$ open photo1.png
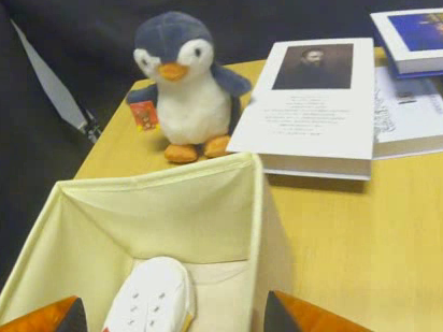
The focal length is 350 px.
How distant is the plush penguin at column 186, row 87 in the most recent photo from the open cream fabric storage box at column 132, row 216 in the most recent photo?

218mm

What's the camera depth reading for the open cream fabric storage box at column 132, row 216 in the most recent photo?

320mm

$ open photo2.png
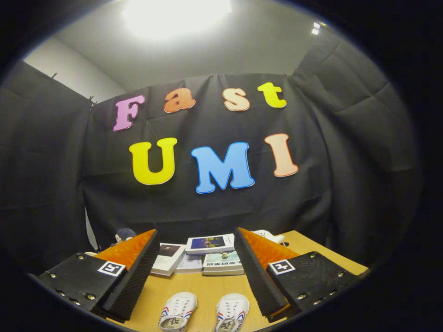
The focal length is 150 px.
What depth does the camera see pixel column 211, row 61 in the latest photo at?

1855mm

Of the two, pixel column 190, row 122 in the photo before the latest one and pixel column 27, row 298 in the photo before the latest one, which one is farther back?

pixel column 190, row 122 in the photo before the latest one

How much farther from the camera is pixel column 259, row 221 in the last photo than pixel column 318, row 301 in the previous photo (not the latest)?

541mm

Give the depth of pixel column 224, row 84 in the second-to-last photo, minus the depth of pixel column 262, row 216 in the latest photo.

-397mm

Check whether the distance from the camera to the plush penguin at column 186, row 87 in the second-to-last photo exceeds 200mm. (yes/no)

yes

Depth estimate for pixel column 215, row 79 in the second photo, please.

1058mm

